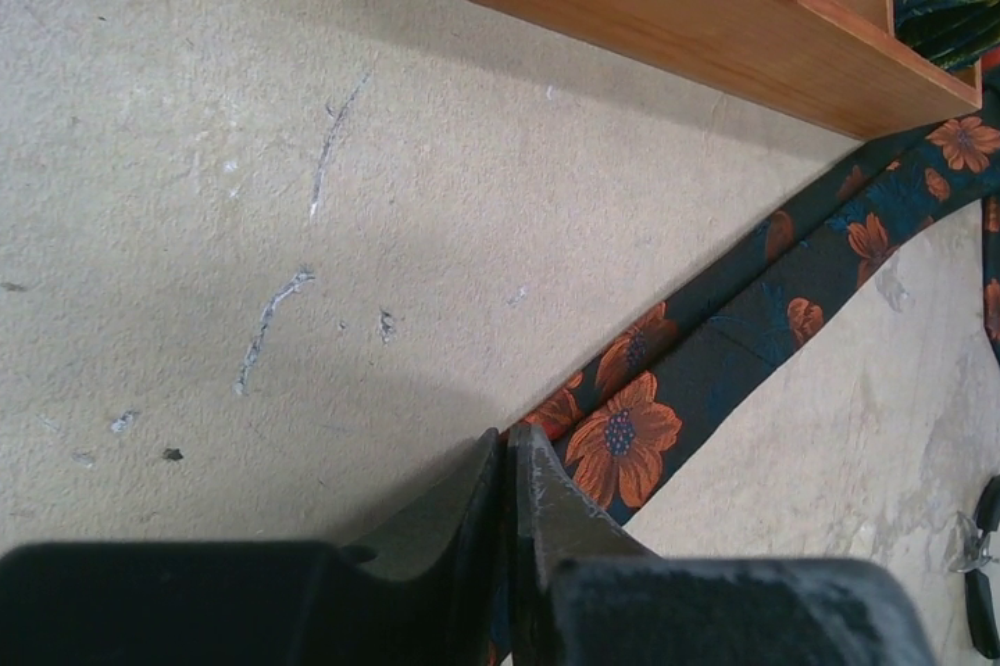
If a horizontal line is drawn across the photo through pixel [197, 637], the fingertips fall above it.
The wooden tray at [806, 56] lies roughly 6.0 in from the fingertips.
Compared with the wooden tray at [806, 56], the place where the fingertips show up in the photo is lower.
